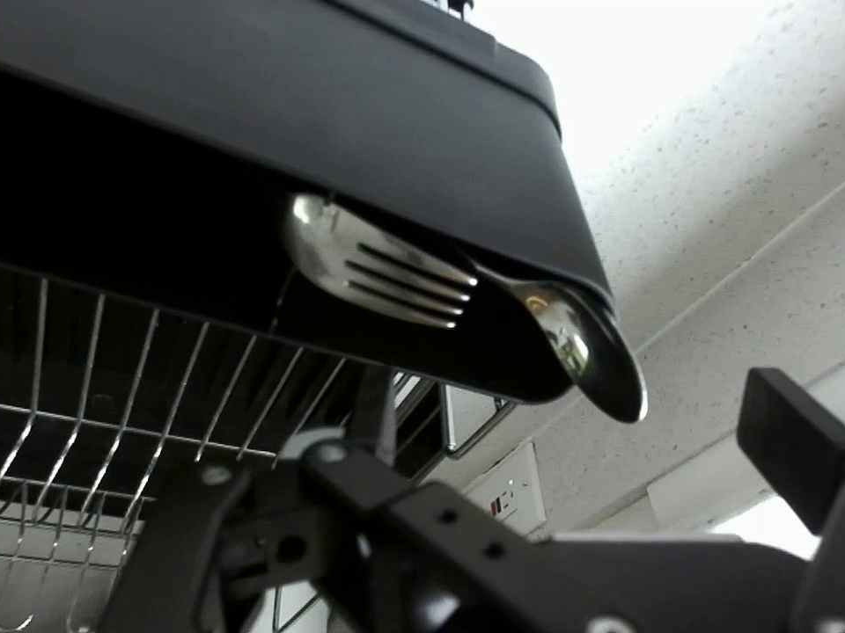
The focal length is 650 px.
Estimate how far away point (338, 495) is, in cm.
10.3
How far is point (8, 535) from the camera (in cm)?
50.0
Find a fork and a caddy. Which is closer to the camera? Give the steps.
Fork: at (383, 263), depth ≈ 16.7 cm
Caddy: at (406, 114), depth ≈ 19.6 cm
Comparison: 16.7 < 19.6
Closer to the camera: fork
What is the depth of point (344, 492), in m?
0.103
